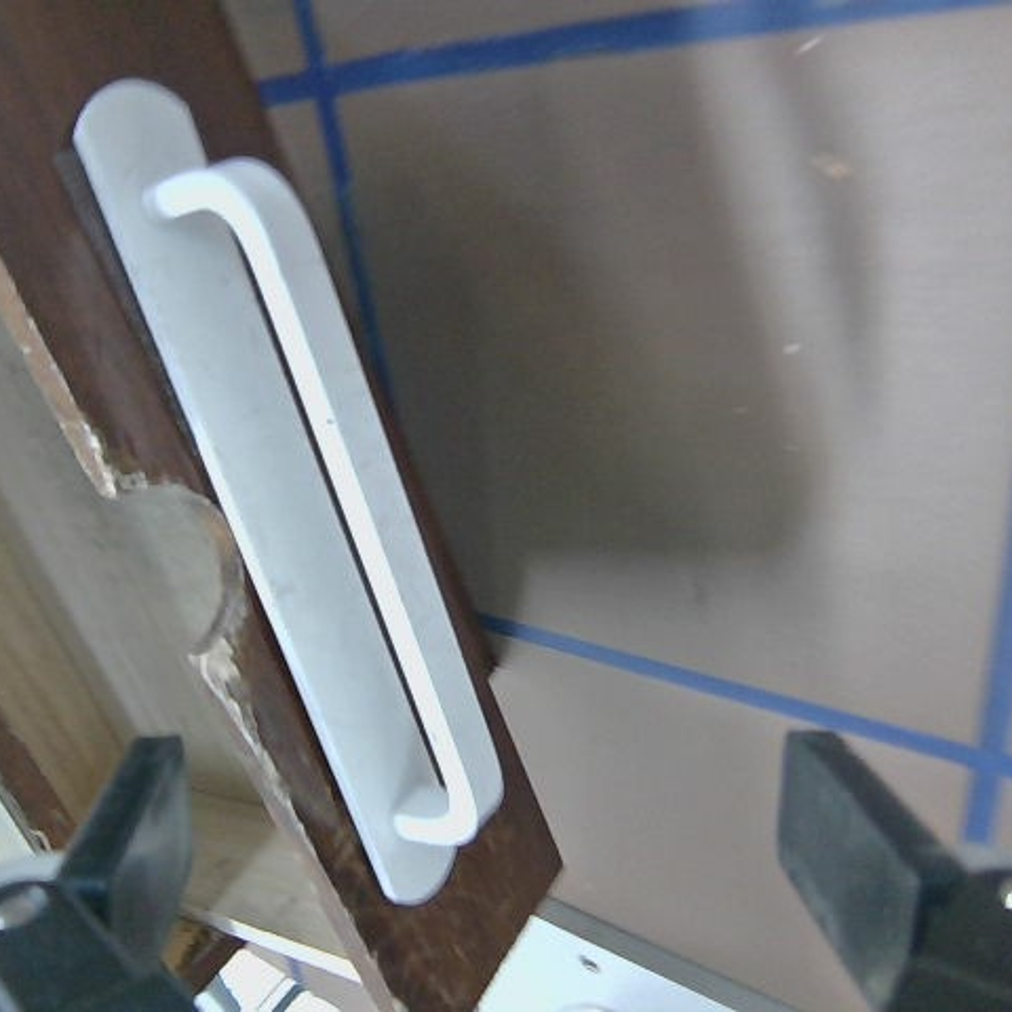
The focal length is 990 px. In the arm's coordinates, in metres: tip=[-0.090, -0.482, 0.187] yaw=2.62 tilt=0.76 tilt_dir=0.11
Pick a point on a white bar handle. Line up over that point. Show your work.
White bar handle: pixel (241, 190)
Where the gripper would land: (862, 324)
Offset right in the image ≈ -0.080 m
Offset up in the image ≈ 0.065 m
Image right, in the arm's axes = (cos(yaw), sin(yaw)) = (cos(2.62), sin(2.62)) = (-0.867, 0.498)
Image up, in the arm's axes = (-sin(yaw), cos(yaw)) = (-0.498, -0.867)
Move = offset right × image right + offset up × image up = -0.080 × (-0.867, 0.498) + 0.065 × (-0.498, -0.867) = (0.037, -0.096) m
Target = tip + move = (-0.090, -0.482) + (0.037, -0.096) = (-0.053, -0.578) m
Length of the move = √(0.037² + (-0.096)²) = 0.103 m
Lined up already (within 0.02 m)? 0.103 ≥ 0.02, so no
